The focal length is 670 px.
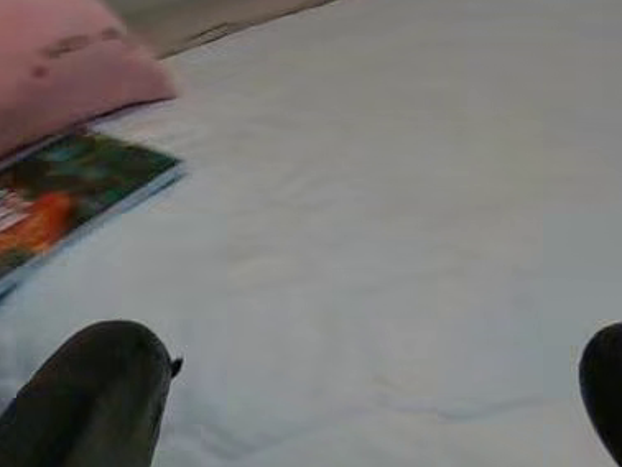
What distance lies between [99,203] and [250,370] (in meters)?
0.239

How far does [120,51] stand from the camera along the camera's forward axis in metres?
0.722

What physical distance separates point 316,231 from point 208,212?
93 mm

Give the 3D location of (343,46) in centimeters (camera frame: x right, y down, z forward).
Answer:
(4.3, -24.3, 90.1)

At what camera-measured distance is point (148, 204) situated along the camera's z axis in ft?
1.779

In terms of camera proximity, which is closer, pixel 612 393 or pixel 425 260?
pixel 612 393

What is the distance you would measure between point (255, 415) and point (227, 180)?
267 mm

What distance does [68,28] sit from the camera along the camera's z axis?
26.76 inches

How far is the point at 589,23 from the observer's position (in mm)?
892

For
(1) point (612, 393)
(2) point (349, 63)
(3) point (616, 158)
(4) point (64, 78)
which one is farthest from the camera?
(2) point (349, 63)

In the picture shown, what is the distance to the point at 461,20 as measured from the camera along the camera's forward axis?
97.1 centimetres

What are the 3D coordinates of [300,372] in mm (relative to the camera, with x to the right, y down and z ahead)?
(-6, 77, 362)

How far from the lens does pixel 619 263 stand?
0.411m

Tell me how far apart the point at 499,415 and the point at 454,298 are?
9.7 cm

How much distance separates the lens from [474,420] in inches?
12.40

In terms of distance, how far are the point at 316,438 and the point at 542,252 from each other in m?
0.203

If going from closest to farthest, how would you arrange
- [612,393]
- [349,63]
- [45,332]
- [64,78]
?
[612,393]
[45,332]
[64,78]
[349,63]

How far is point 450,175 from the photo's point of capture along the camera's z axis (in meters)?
0.545

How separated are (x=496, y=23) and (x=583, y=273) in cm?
62.0

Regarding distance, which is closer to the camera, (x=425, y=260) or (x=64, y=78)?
(x=425, y=260)

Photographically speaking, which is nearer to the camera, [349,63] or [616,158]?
[616,158]

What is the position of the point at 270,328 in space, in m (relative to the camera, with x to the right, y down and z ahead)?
(-0.024, 0.057, 0.395)

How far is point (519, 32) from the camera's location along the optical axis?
0.894 meters
